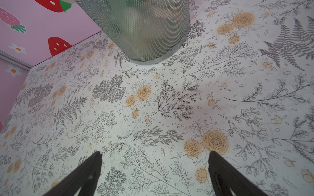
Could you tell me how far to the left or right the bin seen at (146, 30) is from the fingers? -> 2.0 centimetres to the left
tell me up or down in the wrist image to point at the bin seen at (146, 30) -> up
